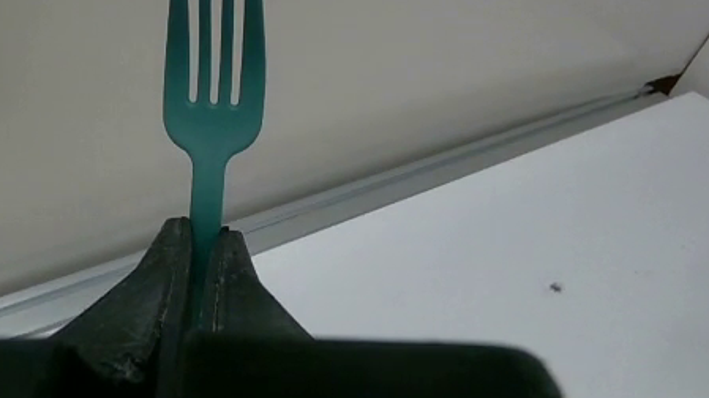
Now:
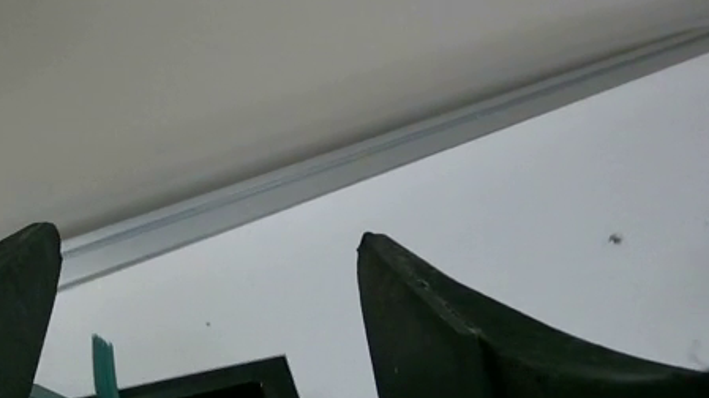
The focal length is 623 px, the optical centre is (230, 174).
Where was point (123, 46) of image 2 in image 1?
[79, 90]
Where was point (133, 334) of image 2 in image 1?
hidden
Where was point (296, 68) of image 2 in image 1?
hidden
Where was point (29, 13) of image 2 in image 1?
out of view
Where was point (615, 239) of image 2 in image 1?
[555, 288]
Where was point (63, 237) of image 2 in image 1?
[10, 290]
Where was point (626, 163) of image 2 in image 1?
[559, 217]
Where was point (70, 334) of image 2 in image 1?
hidden
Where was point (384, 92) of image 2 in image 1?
[332, 147]
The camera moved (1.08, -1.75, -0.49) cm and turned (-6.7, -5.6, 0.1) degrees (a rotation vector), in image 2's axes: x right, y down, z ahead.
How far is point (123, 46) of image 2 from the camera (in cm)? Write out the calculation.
Same point in image 1: (79, 90)
Lens distortion: small
With the camera's turn undone = (79, 90) rotated by (6.7, 5.6, -0.1) degrees = (139, 17)
Disparity in y = 17 - 46 = -29 px
Pixels from centre = 17 - 174 = -157 px
Depth = (focal length * move down - pixels from centre * move ahead) / disparity = (623 * (-1.75) - (-157) * (-0.49)) / (-29) = (-1090.25 - 76.93) / (-29) = -1167.18 / (-29) = 40.2 cm
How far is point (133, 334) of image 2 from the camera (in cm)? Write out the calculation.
Same point in image 1: hidden, so can't triangulate
Depth ~ 43.8 cm
